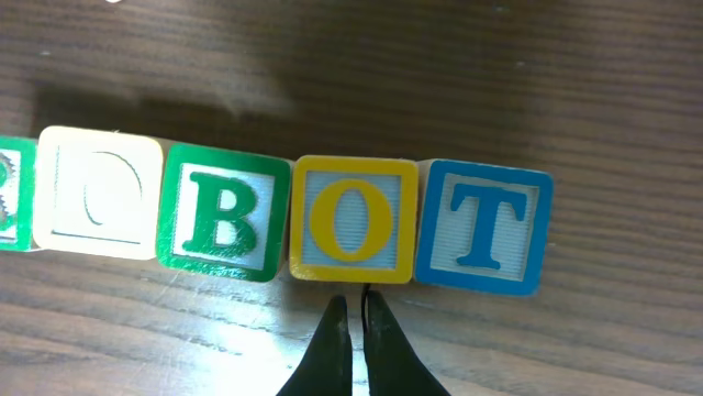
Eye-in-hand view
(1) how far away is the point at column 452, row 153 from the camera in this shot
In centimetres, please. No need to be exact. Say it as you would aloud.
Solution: eleven centimetres
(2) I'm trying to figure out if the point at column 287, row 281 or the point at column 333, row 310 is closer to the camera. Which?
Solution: the point at column 333, row 310
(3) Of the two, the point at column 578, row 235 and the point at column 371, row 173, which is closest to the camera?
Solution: the point at column 371, row 173
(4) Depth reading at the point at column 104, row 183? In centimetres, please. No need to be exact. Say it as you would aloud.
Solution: eight centimetres
